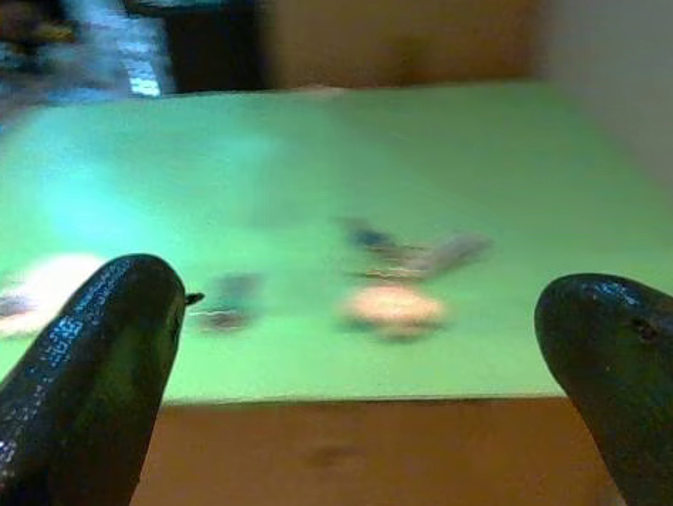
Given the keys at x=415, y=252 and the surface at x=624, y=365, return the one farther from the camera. The keys at x=415, y=252
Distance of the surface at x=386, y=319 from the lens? 31.1 cm
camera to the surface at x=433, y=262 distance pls 36.1 cm
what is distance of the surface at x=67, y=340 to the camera 7.0 cm
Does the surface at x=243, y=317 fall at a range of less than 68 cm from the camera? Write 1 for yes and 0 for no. 1
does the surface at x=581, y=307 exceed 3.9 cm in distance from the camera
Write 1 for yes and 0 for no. 1
